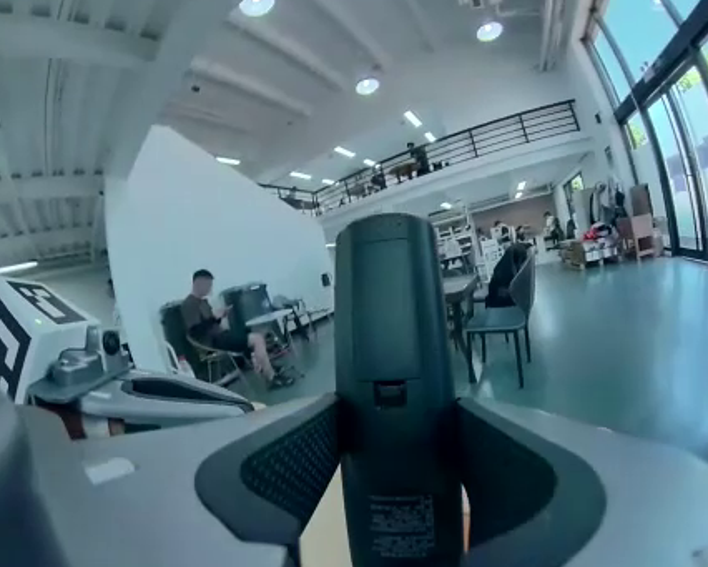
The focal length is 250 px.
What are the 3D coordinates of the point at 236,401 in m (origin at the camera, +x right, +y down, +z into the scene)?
(-0.079, 0.077, 0.157)

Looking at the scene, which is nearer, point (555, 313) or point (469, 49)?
point (555, 313)

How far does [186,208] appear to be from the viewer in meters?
3.087

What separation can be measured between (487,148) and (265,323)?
5645mm

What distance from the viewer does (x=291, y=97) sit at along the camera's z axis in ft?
19.735

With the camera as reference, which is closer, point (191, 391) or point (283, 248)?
point (191, 391)

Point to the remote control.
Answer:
(398, 426)

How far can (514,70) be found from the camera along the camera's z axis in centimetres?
388.3

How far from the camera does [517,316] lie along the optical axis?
1264 mm

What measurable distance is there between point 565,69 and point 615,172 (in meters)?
2.595

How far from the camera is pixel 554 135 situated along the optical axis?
3720 millimetres

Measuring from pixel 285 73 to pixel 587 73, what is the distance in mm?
6495

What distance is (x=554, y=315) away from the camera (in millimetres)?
1966

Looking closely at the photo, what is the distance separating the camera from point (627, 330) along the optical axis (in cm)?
119.9

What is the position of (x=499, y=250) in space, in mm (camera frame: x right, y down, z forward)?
(2539, -593, 3941)

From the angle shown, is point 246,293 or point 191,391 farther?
point 246,293

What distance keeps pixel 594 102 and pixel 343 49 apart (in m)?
5.325

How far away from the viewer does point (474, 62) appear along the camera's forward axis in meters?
4.239
